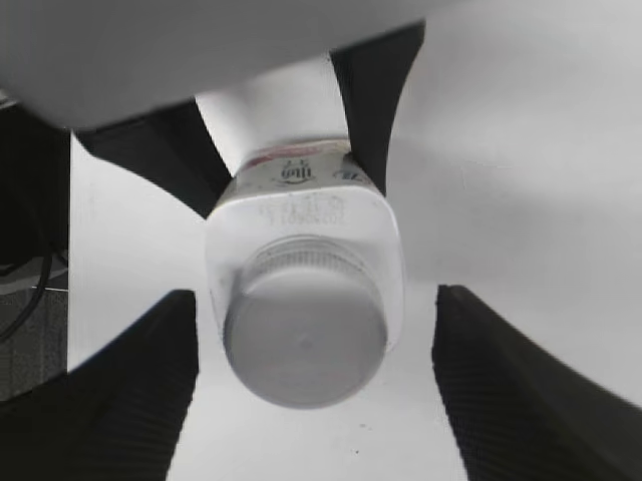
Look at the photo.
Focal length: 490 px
Query: How long is a straight line from the fingertips to the ribbed white cap located at (303, 346)?
Result: 0.3 inches
